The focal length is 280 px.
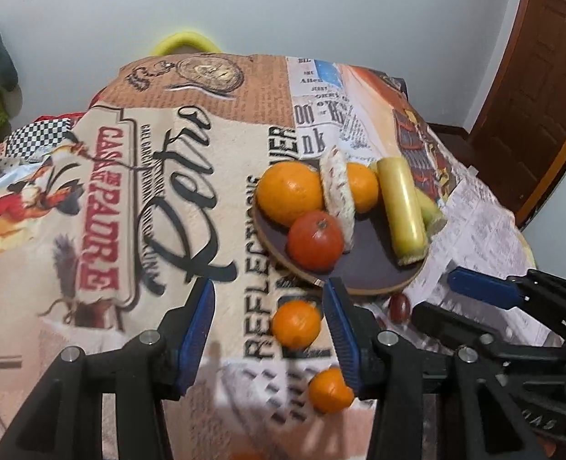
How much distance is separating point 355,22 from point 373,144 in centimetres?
114.2

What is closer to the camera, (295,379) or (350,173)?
(295,379)

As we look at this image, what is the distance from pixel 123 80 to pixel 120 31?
84.8 cm

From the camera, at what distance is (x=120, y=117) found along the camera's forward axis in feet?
1.117

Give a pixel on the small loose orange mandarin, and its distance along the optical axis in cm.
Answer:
(296, 324), 19.6 cm

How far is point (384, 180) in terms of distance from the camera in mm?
274

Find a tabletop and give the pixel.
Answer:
(97, 201)

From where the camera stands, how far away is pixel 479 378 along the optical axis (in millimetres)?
56

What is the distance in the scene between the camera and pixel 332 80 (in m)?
0.501

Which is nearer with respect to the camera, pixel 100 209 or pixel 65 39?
pixel 100 209

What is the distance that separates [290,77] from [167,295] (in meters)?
0.478

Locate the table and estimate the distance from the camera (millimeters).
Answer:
[42, 266], 184 millimeters

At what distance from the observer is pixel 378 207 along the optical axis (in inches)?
12.76

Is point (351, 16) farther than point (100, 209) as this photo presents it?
Yes

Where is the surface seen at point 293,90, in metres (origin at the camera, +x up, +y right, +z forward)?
(0.262, 0.021, 0.483)

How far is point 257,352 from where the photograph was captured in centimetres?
19.9

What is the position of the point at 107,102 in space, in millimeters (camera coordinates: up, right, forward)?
(197, -275, 343)

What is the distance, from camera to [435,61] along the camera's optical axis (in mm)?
1349

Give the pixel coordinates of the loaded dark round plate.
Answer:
(366, 279)

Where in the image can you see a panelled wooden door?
[557, 70]

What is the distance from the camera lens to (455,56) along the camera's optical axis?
1338 millimetres

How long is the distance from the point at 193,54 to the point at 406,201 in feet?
1.657
